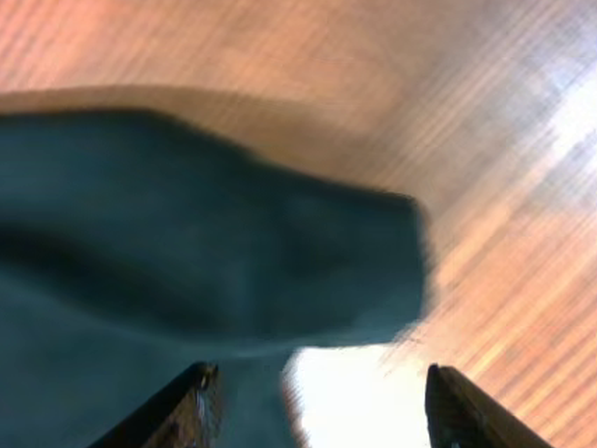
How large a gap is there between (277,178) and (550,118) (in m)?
0.081

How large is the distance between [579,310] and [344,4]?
12.1cm

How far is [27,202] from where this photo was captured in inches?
5.31

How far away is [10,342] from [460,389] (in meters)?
0.140

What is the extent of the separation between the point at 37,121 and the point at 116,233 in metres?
0.037

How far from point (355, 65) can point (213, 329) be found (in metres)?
0.091

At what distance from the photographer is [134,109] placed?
0.127 m

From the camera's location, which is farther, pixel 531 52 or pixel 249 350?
pixel 249 350

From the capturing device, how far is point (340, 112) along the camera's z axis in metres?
0.127

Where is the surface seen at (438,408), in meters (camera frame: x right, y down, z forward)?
(0.027, 0.036, 0.087)

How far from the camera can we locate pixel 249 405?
0.156 m

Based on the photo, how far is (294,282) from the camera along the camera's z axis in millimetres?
142

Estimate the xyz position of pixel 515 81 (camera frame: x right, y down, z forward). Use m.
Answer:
(0.061, -0.040, 0.123)

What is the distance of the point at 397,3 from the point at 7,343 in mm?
156

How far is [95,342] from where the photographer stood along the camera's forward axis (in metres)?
0.147

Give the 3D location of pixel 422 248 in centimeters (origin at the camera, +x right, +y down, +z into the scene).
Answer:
(3.9, 0.8, 13.9)

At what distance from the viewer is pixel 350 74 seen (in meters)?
0.124

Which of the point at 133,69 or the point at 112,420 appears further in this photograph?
the point at 112,420

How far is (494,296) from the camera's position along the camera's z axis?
0.472 feet

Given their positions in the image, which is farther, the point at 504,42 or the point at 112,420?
the point at 112,420

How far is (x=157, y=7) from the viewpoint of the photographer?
11.9 cm
